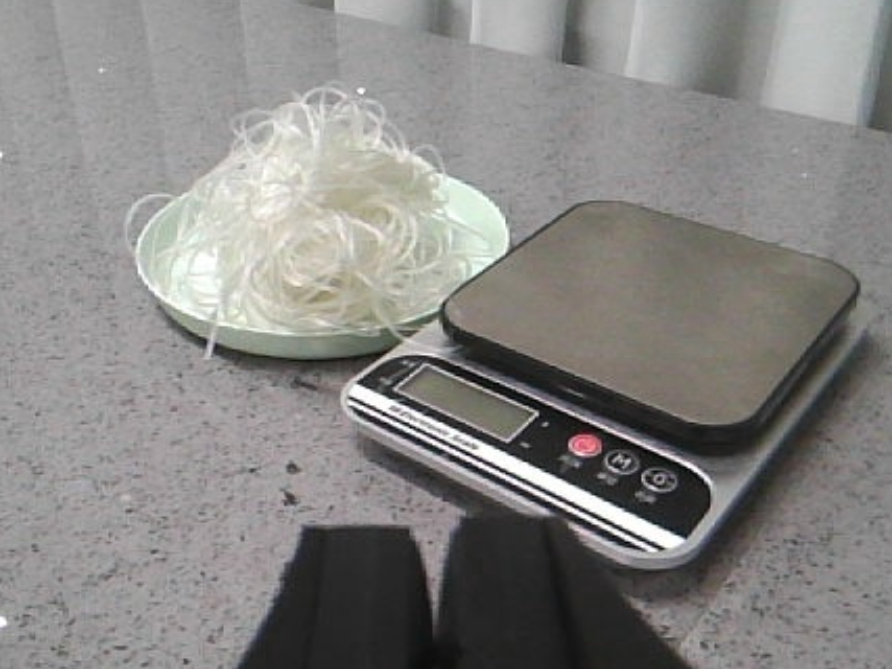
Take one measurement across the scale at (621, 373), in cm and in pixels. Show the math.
Physical size ≈ 14.2 cm
Opposite edges: (469, 282), (784, 443)
Size in pixels = √((784 - 469)² + (443 - 282)²) = 354 px
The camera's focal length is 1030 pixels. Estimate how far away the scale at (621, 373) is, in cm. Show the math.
Depth = focal length · physical size / size in pixels = 1030 · 14.2 / 354 = 41.3 cm
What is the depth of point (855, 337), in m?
0.435
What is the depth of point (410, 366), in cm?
41.9
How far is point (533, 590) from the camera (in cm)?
9.5
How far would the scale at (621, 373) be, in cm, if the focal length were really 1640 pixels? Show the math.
Depth = focal length · physical size / size in pixels = 1640 · 14.2 / 354 = 65.8 cm
